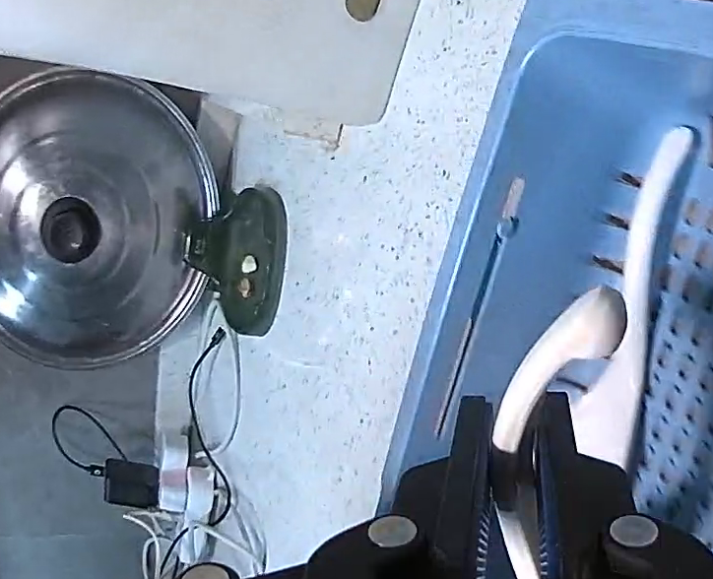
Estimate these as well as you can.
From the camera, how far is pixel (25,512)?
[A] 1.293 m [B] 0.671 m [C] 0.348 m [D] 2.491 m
B
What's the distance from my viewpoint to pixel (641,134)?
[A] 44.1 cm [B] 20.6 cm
B
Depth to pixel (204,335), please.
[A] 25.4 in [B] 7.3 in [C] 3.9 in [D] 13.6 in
A
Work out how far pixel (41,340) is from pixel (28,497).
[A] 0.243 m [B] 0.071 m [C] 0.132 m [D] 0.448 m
A
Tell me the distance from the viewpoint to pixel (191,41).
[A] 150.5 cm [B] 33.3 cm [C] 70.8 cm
B
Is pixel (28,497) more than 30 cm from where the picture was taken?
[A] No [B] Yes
B
